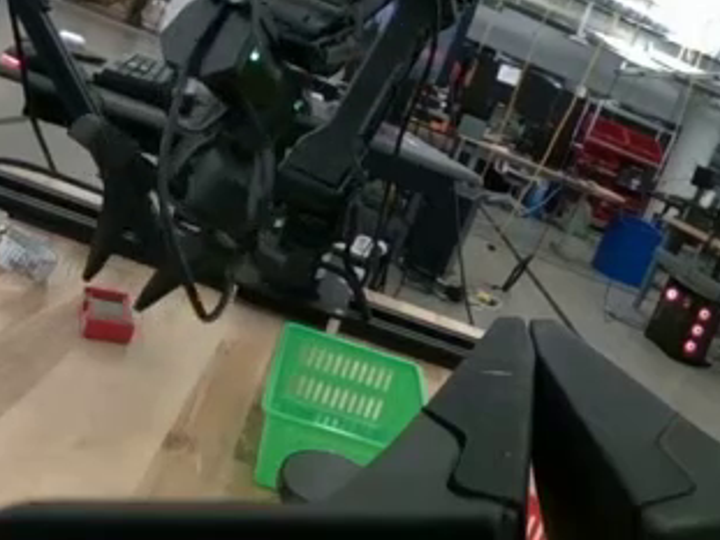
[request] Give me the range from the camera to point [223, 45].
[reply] Depth: 505 millimeters.
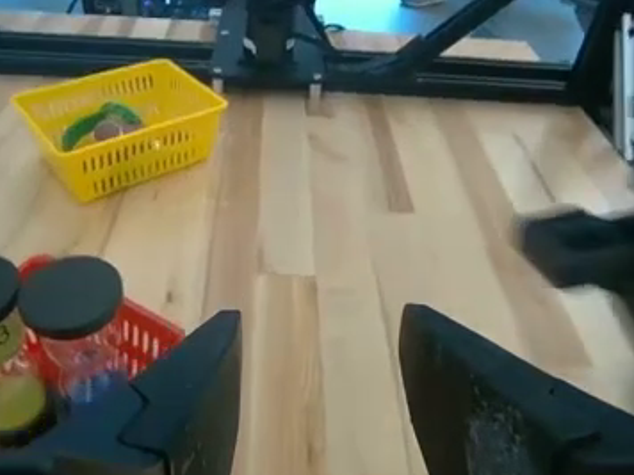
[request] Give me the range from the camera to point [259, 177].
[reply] Depth: 510 millimeters.
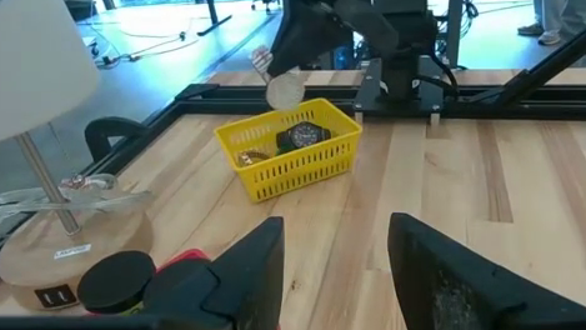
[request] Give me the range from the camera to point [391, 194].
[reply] Depth: 443 millimeters.
